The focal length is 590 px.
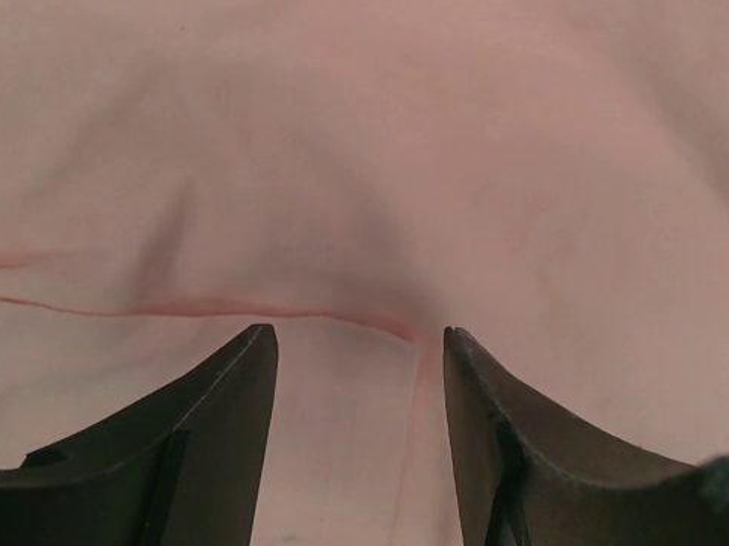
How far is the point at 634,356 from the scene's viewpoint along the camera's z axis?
21.3cm

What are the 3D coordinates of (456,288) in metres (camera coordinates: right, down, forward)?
(0.032, 0.005, 0.203)

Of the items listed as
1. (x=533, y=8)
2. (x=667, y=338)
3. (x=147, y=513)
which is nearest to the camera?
(x=147, y=513)

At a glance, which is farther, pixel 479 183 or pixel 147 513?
pixel 479 183

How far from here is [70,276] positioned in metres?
0.19

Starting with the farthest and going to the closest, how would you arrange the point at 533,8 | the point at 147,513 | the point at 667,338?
1. the point at 667,338
2. the point at 533,8
3. the point at 147,513

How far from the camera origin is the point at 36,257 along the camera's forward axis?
0.19 m

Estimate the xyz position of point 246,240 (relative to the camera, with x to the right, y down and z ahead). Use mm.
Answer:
(-38, -11, 194)

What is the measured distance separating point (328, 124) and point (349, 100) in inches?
0.40

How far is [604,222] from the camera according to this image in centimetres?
20.1

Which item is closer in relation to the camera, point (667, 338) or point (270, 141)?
point (270, 141)

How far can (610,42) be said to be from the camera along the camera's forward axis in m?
0.19

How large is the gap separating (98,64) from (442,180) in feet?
0.37

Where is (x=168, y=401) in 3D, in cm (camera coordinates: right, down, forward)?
(-3.2, 2.1, 9.7)

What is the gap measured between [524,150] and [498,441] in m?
0.14

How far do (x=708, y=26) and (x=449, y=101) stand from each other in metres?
0.09

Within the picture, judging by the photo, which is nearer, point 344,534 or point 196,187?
point 196,187

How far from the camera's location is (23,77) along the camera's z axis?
0.18m

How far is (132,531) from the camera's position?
0.218 feet

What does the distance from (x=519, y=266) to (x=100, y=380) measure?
14.7 centimetres

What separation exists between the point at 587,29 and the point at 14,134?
0.19 m

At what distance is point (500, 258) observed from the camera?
20.1 cm

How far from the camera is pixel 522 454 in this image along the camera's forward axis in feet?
0.24
